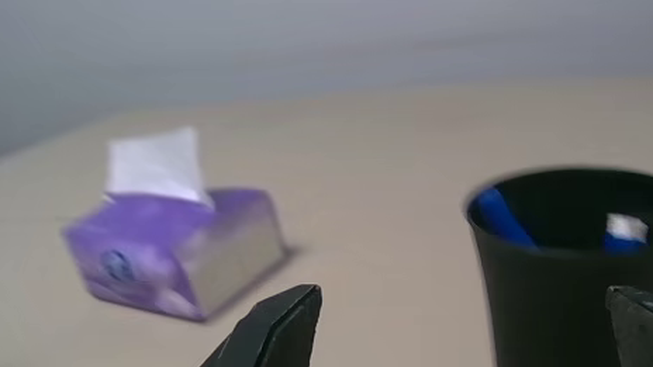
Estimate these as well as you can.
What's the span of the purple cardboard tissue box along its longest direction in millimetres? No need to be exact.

148 mm.

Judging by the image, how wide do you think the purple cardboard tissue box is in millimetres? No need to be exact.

84 mm.

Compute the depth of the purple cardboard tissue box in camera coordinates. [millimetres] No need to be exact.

354 mm.

